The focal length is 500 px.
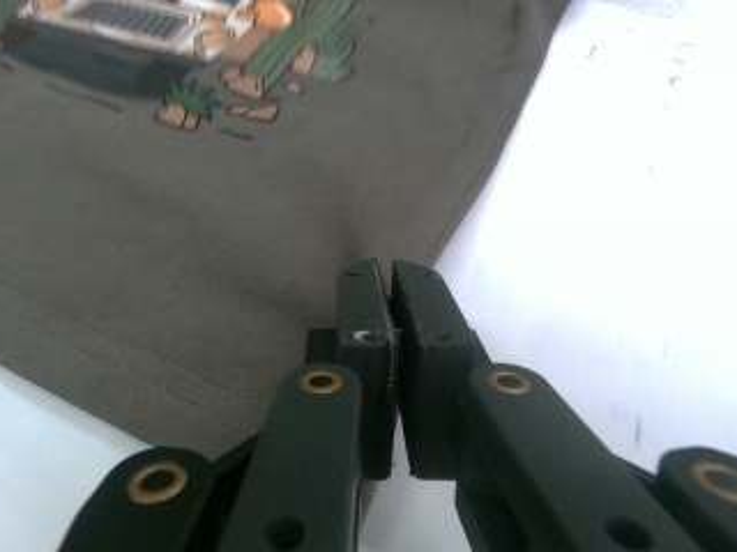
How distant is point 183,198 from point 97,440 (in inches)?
2.92

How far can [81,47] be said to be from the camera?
19.5cm

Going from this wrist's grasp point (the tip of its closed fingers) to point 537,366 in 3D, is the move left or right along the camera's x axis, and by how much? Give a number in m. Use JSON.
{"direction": "right", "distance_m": 0.038}

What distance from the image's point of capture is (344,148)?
162 millimetres

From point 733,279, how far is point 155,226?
15.8cm

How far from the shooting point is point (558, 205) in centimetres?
14.8

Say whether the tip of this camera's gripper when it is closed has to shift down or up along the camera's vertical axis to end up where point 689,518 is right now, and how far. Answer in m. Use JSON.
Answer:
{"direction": "down", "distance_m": 0.019}

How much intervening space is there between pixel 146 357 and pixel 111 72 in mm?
130

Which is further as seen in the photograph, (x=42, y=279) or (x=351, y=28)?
(x=351, y=28)

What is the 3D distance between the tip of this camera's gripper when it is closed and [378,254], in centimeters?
2.2

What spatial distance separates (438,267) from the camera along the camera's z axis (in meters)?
0.133

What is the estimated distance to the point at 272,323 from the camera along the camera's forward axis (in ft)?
0.392

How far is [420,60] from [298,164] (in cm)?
6.4

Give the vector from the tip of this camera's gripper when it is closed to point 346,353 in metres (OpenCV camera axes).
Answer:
(-0.006, 0.005, -0.037)

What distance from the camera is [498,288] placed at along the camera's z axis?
0.441 ft

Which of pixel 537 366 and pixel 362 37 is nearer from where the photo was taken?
pixel 537 366

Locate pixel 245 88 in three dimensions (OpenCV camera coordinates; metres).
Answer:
(-0.045, -0.068, 0.179)

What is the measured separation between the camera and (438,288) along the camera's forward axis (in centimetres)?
9.2

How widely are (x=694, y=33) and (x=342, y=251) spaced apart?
0.511 feet

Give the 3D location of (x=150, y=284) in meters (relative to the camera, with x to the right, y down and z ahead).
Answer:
(-0.059, 0.002, 0.132)

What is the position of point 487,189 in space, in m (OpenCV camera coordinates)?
(0.035, -0.026, 0.151)

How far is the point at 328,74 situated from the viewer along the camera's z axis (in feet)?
0.594

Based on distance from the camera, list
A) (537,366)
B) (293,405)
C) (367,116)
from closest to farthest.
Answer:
(293,405), (537,366), (367,116)

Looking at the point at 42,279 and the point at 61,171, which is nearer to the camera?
the point at 42,279

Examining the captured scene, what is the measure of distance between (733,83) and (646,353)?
0.107 meters

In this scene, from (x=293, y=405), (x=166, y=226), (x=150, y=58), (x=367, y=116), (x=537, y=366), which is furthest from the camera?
(x=150, y=58)

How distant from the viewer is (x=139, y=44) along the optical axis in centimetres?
19.4
